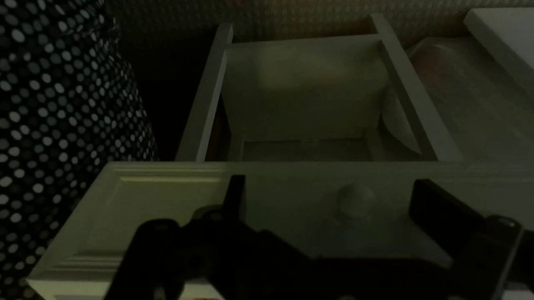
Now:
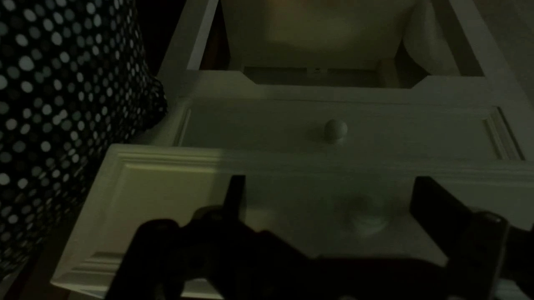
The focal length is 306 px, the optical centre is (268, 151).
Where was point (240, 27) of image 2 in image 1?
[239, 111]
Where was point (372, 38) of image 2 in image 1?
[355, 112]
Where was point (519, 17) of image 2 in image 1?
[473, 95]
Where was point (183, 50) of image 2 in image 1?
[190, 151]
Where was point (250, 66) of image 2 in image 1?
[249, 141]
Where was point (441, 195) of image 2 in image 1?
on the gripper
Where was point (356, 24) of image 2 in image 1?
[339, 103]
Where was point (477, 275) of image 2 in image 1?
on the gripper
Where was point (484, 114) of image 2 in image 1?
hidden
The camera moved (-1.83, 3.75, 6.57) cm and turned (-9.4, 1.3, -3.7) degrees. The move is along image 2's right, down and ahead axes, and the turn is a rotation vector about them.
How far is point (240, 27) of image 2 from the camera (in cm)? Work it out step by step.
Same point in image 1: (239, 111)
Lens distortion: small
Corrected for the turn = (239, 111) rotated by (9.4, -1.3, 3.7) degrees = (235, 56)
Shift in y = 56 - 27 = 29 px
Pixels from centre = 56 - 151 = -95 px
Depth = (focal length · move down - pixels from centre · move ahead) / shift = (306 · 3.75 - (-95) · 6.57) / 29 = (1147.5 - (-624.15)) / 29 = 1771.65 / 29 = 61.1 cm
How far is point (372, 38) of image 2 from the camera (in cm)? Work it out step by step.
Same point in image 1: (355, 112)
Lens distortion: small
Corrected for the turn = (355, 112) rotated by (9.4, -1.3, 3.7) degrees = (354, 66)
Shift in y = 66 - 38 = 28 px
Pixels from centre = 66 - 151 = -85 px
Depth = (focal length · move down - pixels from centre · move ahead) / shift = (306 · 3.75 - (-85) · 6.57) / 28 = (1147.5 - (-558.45)) / 28 = 1705.95 / 28 = 60.9 cm
